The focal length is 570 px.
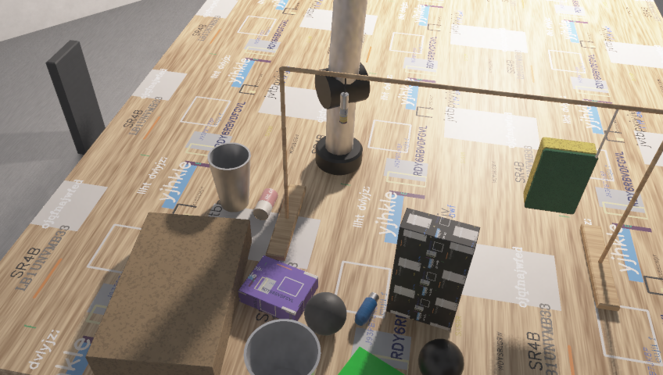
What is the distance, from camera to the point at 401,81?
709mm

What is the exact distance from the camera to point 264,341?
690mm

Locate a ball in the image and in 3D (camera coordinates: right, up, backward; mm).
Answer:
[441, 358], at (132, -207, -690)

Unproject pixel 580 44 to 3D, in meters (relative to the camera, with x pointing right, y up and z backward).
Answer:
(0.600, 0.346, -1.381)

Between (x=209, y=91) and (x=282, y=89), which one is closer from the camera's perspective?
(x=282, y=89)

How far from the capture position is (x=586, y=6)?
5.030 feet

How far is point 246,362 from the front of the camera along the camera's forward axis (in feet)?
2.104

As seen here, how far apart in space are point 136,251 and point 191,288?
0.109 metres

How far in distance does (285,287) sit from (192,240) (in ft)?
0.502

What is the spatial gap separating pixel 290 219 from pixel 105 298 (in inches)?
11.53

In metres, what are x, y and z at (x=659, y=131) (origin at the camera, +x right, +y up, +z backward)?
(0.647, 0.110, -1.130)

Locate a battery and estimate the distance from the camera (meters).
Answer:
(344,108), 0.745 meters

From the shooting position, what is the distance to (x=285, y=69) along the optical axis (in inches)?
28.54

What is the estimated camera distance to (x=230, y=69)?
1.256 meters

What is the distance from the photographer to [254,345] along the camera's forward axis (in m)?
0.675

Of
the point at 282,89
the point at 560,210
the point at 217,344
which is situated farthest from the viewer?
the point at 560,210

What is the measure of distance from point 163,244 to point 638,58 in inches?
45.40

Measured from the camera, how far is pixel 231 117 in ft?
3.694

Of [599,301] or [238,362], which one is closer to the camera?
[238,362]

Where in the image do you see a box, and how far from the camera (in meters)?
(278, 289), 0.793 meters
